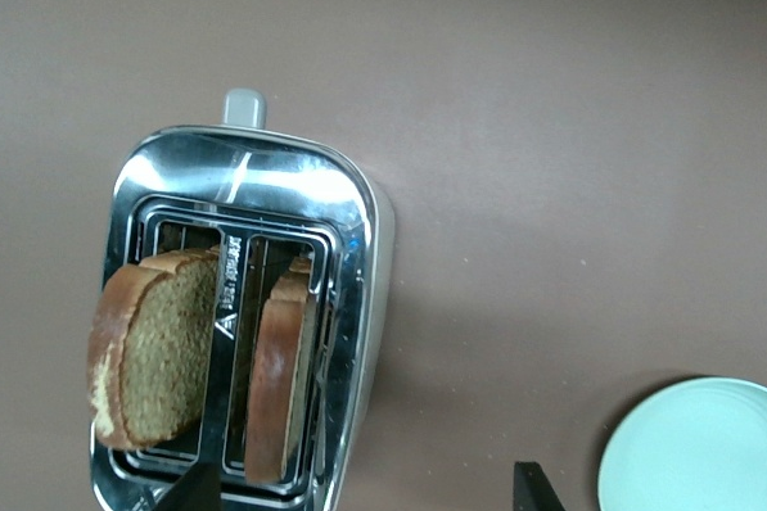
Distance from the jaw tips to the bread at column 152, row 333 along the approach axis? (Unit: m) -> 0.093
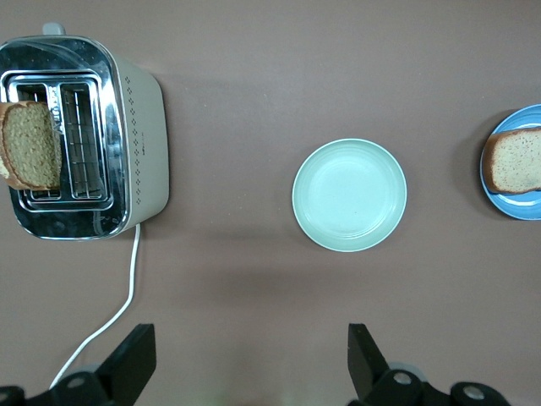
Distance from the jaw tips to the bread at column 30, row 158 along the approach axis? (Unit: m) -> 0.232
